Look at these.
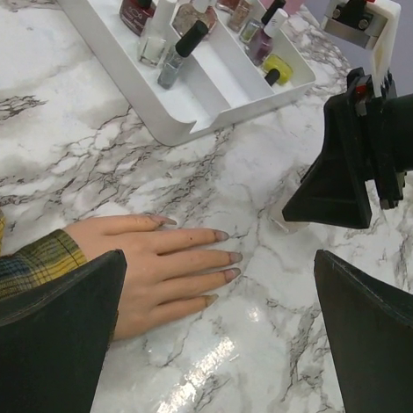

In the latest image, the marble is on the left.
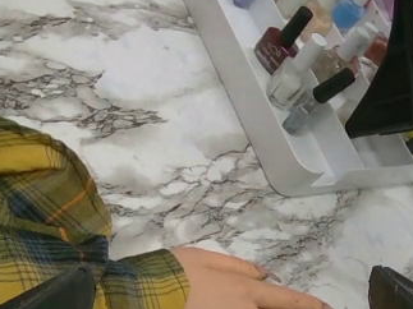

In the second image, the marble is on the left.
